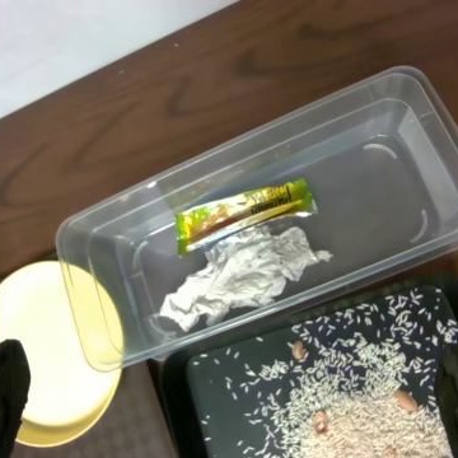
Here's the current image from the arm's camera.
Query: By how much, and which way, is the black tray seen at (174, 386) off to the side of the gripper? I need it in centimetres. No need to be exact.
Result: 5 centimeters to the left
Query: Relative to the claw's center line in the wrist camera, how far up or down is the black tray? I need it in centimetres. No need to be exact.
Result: 24 centimeters down
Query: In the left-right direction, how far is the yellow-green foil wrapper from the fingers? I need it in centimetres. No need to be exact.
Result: 1 centimeter to the left
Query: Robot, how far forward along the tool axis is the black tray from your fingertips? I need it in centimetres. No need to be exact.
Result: About 23 centimeters
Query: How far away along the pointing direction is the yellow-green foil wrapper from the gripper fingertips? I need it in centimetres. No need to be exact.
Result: About 29 centimeters
